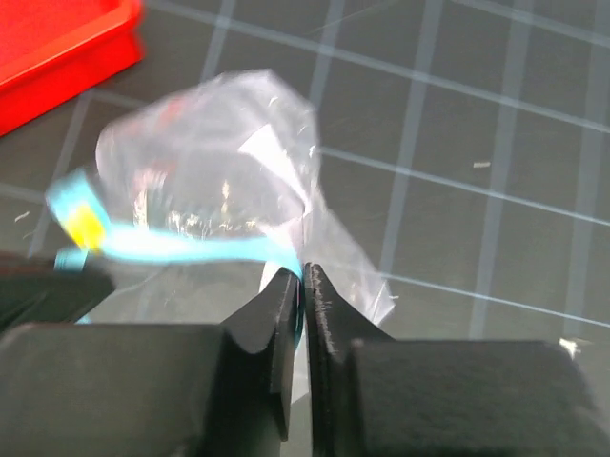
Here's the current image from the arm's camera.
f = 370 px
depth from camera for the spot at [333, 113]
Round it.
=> 0.38 m.
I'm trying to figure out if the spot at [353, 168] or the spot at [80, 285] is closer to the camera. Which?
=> The spot at [80, 285].
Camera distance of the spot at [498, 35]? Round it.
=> 0.42 m.
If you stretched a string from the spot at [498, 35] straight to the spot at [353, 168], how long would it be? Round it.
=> 0.23 m.
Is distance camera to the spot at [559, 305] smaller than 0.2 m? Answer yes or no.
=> No.
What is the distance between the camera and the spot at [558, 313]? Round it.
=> 0.38 m.
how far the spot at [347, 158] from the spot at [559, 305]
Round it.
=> 0.27 m.
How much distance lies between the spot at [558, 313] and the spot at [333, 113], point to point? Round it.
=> 0.31 m.
